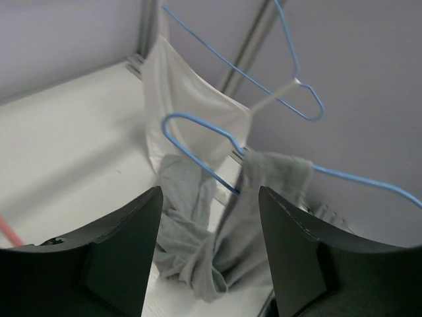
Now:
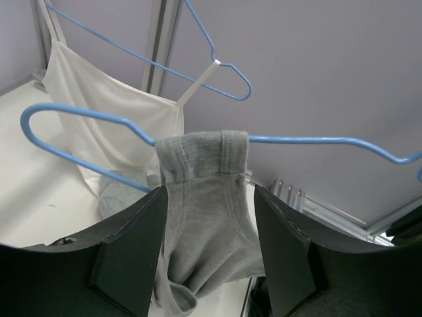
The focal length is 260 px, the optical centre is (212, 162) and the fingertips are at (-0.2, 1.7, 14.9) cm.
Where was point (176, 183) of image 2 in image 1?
[249, 187]
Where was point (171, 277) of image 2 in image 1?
[214, 260]
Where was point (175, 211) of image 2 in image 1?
[242, 205]
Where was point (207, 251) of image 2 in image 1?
[251, 247]
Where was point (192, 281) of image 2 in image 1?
[231, 272]
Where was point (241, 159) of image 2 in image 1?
[302, 181]
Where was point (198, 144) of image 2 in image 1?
[274, 164]
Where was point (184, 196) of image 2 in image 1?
[252, 197]
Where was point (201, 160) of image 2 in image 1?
[273, 175]
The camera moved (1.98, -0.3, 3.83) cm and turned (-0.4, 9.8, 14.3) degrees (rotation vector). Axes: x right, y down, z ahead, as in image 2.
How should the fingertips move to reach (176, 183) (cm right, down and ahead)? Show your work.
Match in image 1: (249, 187)
Lens distortion: small
Without the rotation = (249, 187) rotated by (0.4, -9.8, -14.3) degrees = (209, 181)
Shift in x = 209 - 176 = 33 px
Pixels from centre = 209 - 212 = -3 px
Depth = (focal length × move right - pixels from centre × move ahead) / shift = (260 × 1.98 - (-3) × 3.83) / 33 = (514.8 - (-11.49)) / 33 = 526.29 / 33 = 15.9 cm
Right of the camera = (x - centre x) × depth / focal length = (176 - 212) × 15.9 / 260 = -2.2 cm
Down from the camera = (y - centre y) × depth / focal length = (183 - 162) × 15.9 / 260 = 1.3 cm
From the fingertips = (right, down, depth) - fingertips = (-2.2, 1.3, 15.9) - (-0.2, 1.7, 14.9) = (-2.0, -0.4, 1.0) cm
Would the fingertips close on that exact spot? maybe
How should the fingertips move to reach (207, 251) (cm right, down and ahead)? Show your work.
Match in image 1: (251, 247)
Lens distortion: small
Without the rotation = (251, 247) rotated by (0.4, -9.8, -14.3) degrees = (226, 237)
Shift in x = 226 - 207 = 19 px
Pixels from centre = 226 - 212 = 14 px
Depth = (focal length × move right - pixels from centre × move ahead) / shift = (260 × 1.98 - 14 × 3.83) / 19 = (514.8 - 53.62) / 19 = 461.18 / 19 = 24.3 cm
Right of the camera = (x - centre x) × depth / focal length = (207 - 212) × 24.3 / 260 = -0.5 cm
Down from the camera = (y - centre y) × depth / focal length = (251 - 162) × 24.3 / 260 = 8.3 cm
From the fingertips = (right, down, depth) - fingertips = (-0.5, 8.3, 24.3) - (-0.2, 1.7, 14.9) = (-0.3, 6.6, 9.4) cm
Would the fingertips close on that exact spot? no
